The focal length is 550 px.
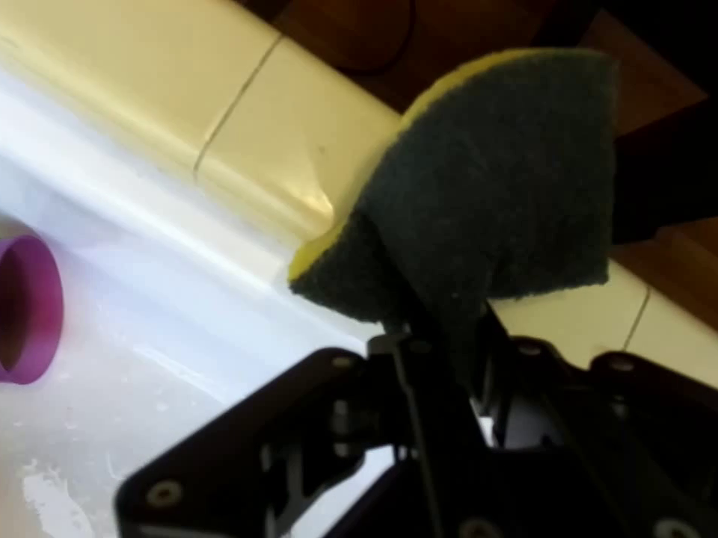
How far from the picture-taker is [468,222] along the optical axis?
132mm

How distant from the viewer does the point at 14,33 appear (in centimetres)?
15.7

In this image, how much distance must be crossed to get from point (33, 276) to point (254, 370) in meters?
0.138

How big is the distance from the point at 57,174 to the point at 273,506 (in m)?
0.149

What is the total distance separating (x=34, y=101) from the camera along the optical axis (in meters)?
0.173

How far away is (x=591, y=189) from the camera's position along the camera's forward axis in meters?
0.130

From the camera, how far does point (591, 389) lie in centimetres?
10.6

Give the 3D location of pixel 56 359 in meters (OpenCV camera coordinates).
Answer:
(-0.179, 0.053, 0.318)

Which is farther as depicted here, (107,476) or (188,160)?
(107,476)

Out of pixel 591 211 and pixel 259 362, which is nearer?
pixel 591 211

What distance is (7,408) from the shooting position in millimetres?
311

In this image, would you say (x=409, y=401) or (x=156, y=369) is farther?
(x=156, y=369)

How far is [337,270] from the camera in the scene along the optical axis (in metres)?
0.145

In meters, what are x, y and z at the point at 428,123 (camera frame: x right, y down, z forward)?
(0.015, -0.032, 0.121)

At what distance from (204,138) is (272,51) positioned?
0.035m

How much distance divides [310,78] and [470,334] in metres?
0.094

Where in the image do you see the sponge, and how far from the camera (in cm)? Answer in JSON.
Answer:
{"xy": [493, 172], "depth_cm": 12.7}

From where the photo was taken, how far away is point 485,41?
3.805ft
